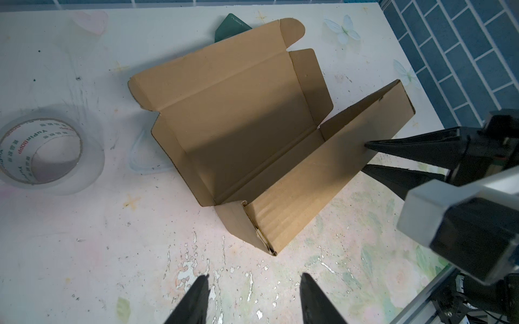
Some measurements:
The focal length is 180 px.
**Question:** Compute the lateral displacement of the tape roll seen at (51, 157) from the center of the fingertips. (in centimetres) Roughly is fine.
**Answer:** 29 centimetres left to line up with the tape roll seen at (51, 157).

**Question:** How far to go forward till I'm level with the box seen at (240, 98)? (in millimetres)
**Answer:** Around 289 millimetres to go.

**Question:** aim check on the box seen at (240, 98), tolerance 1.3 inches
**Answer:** nope

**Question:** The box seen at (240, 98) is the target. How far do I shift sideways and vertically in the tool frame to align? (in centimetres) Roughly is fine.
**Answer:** The alignment correction needed for the box seen at (240, 98) in the tool frame is 2 centimetres left and 6 centimetres up.

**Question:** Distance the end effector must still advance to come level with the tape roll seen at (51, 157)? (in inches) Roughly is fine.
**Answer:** Roughly 7 inches.

